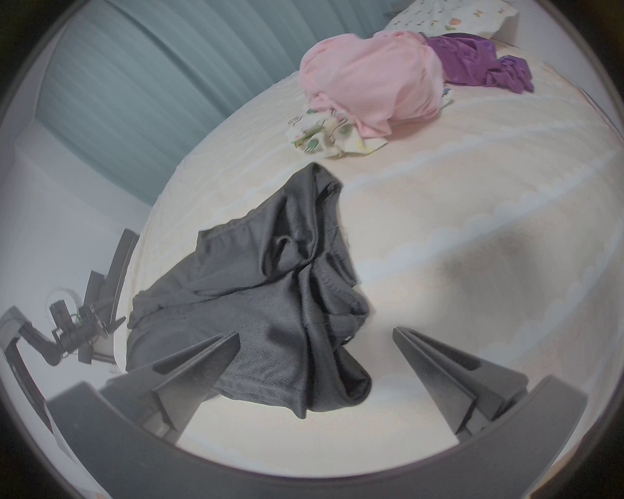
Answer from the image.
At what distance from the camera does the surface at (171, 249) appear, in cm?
31.7 centimeters.

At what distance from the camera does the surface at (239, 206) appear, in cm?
22.5 centimeters.

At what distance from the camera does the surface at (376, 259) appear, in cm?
11.1 centimeters.

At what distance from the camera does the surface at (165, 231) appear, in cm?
40.7 centimeters.

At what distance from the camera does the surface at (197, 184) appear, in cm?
40.7 centimeters.

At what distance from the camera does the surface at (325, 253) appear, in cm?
12.6 centimeters.

